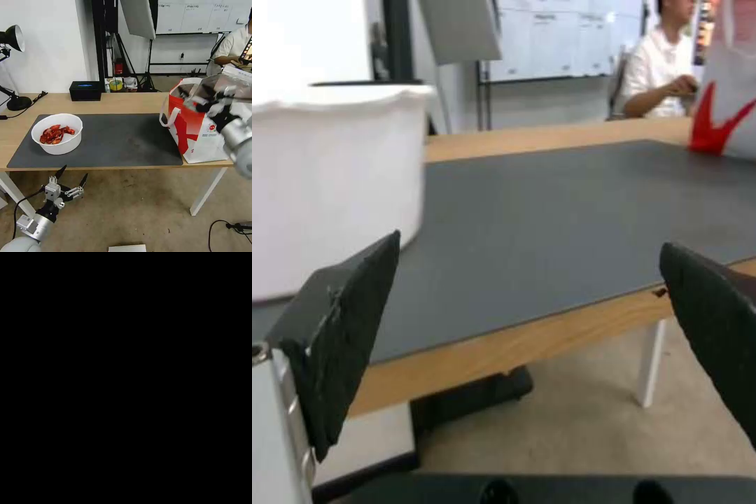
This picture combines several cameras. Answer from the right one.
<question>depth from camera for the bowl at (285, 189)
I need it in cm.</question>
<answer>Approximately 21.5cm.</answer>
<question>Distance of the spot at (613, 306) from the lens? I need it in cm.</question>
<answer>25.8cm or so.</answer>
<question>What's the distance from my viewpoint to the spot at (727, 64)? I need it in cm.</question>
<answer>About 50.0cm.</answer>
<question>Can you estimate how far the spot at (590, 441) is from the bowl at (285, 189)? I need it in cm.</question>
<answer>Straight line: 116.2cm.</answer>
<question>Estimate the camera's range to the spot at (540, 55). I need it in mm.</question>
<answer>2935mm.</answer>
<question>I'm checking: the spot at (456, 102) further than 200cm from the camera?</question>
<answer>Yep</answer>
